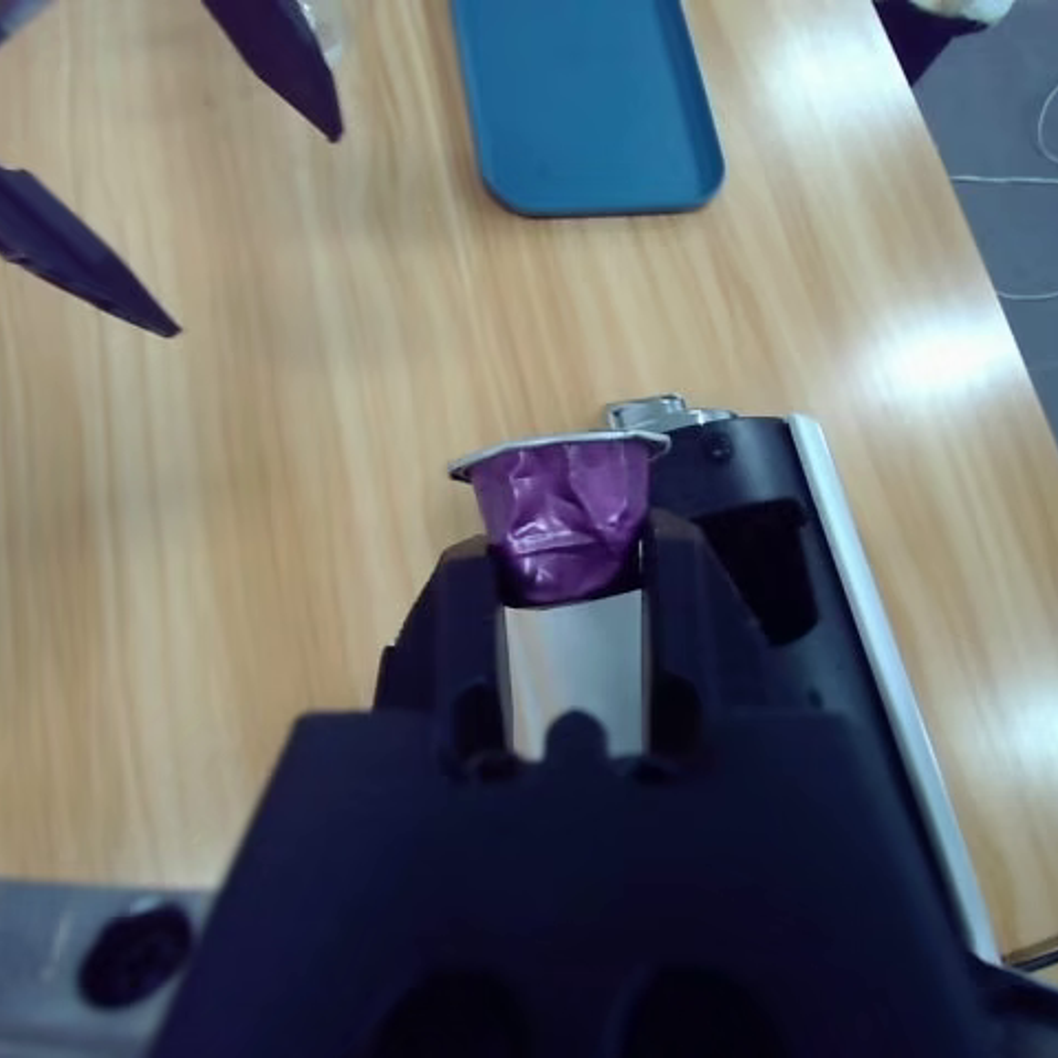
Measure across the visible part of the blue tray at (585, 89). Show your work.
True span ≈ 16.8 cm
Opposite edges: (468, 108), (708, 108)
Span in the image = 708 - 468 = 240 px
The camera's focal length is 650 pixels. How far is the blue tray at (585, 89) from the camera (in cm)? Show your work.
Depth = focal length * true span / span in the image = 650 * 16.8 / 240 = 45.5 cm
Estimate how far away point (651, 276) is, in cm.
42.8
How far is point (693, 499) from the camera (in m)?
0.17
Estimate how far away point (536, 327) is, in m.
0.41
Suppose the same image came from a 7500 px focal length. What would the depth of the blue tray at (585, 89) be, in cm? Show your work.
Depth = focal length * true span / span in the image = 7500 * 16.8 / 240 = 525.0 cm
